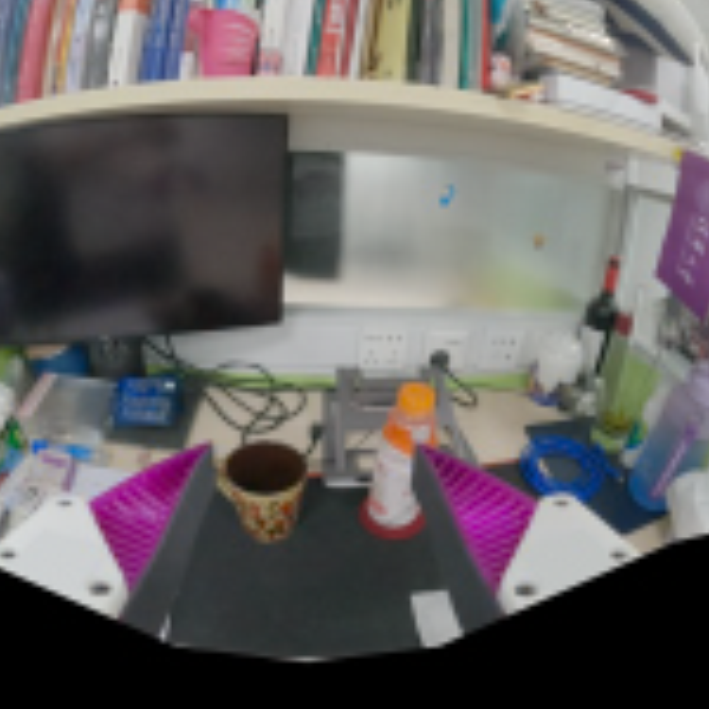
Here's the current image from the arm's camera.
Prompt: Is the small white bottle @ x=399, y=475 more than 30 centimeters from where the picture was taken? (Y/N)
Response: Y

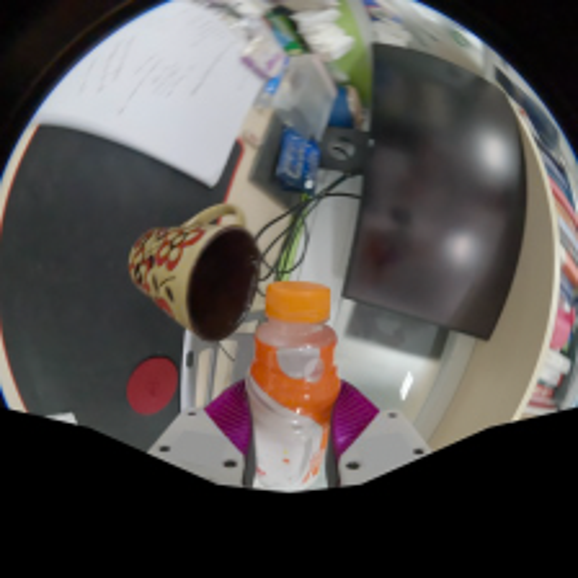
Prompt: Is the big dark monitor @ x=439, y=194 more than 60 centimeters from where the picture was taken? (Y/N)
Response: N

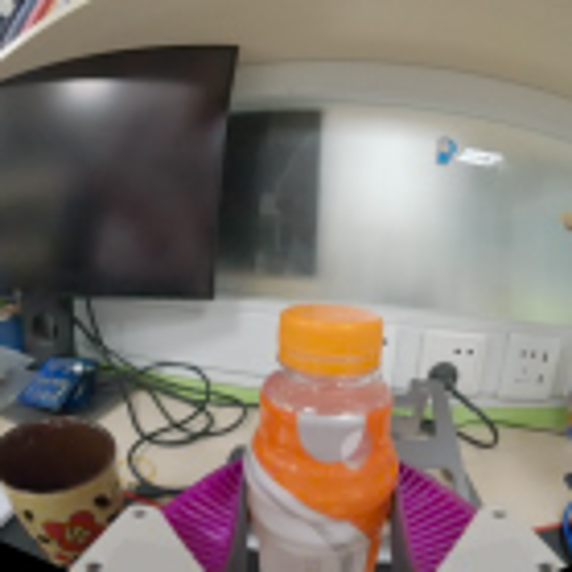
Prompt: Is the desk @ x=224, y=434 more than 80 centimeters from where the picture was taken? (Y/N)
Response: N

